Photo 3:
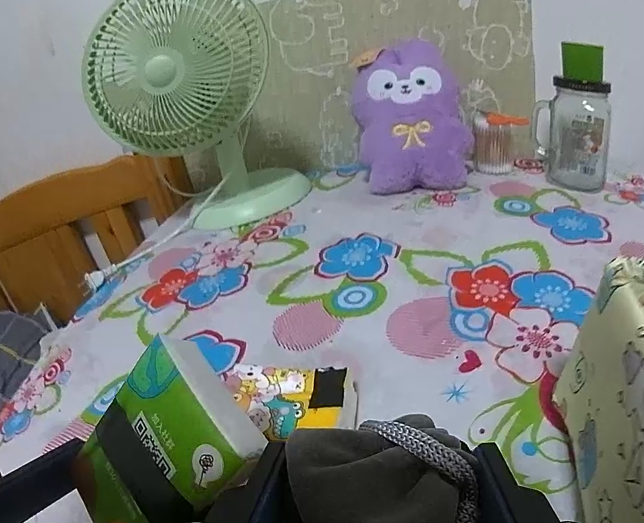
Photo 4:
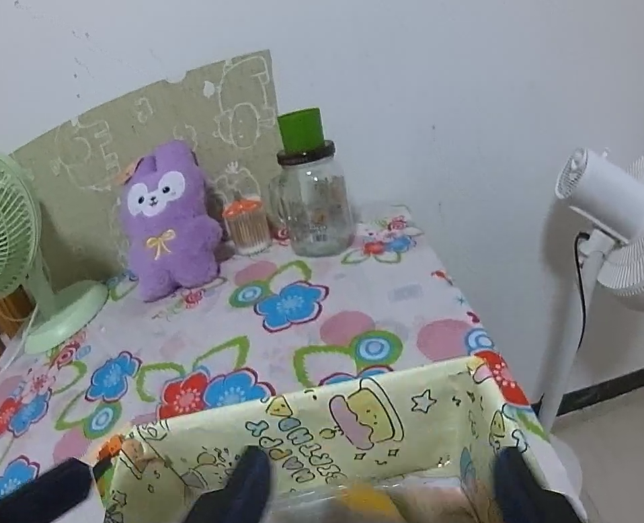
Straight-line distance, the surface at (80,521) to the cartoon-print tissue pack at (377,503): 253 mm.
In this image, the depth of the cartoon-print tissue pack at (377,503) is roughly 198 mm.
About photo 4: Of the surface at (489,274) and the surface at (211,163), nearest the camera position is the surface at (211,163).
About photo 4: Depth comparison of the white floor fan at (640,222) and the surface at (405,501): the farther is the white floor fan at (640,222).
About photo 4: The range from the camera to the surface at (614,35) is 529 mm.
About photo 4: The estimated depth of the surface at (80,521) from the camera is 249 mm.
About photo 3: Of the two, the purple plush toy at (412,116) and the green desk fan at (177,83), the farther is the purple plush toy.
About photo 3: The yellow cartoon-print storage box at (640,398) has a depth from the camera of 91 mm.
